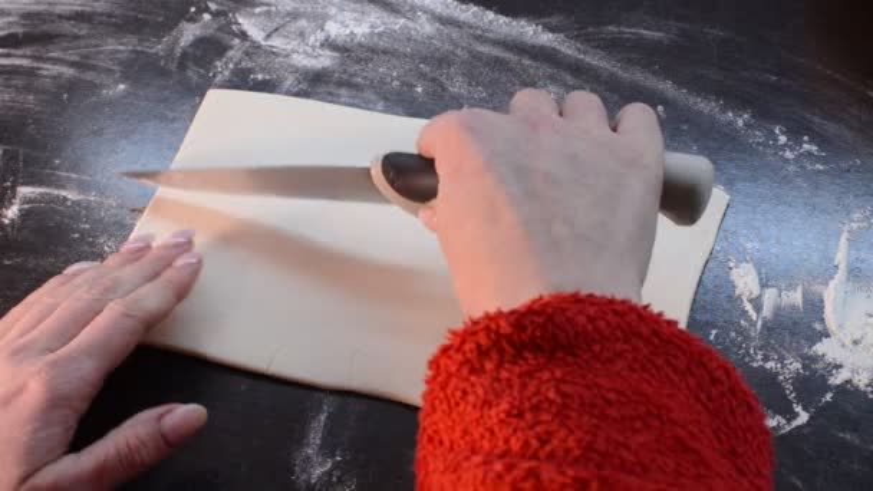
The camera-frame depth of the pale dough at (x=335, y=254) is 51.9 centimetres.
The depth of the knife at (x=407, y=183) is 46.1 centimetres.
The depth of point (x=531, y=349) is 38.0 centimetres.
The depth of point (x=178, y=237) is 51.8 centimetres.
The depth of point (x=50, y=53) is 61.1 centimetres.
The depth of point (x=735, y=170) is 55.9 centimetres.
